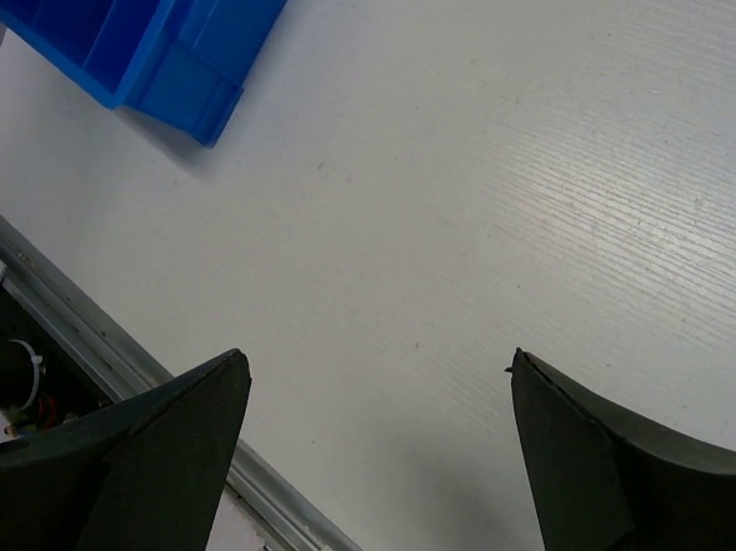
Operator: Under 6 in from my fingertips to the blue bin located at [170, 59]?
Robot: no
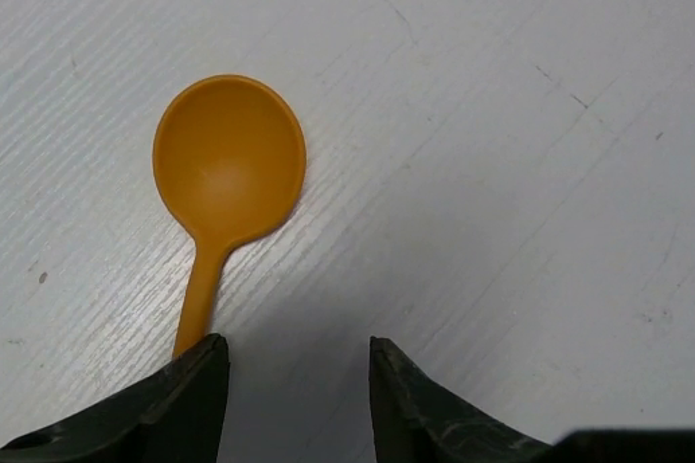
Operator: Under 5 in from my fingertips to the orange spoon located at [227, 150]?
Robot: yes
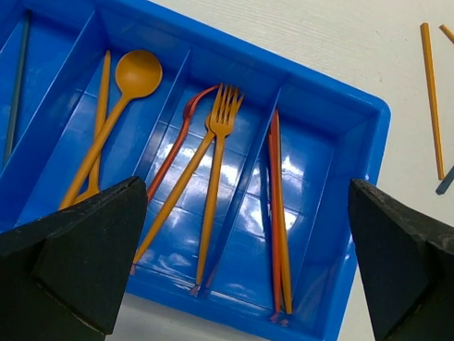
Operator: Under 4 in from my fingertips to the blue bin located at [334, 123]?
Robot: no
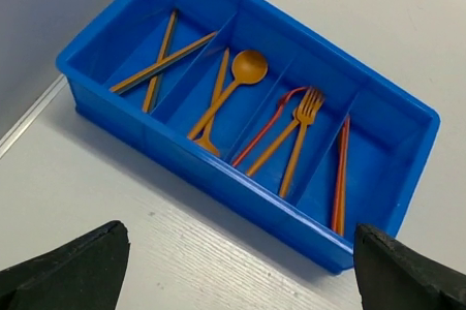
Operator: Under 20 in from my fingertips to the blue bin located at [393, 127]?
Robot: yes
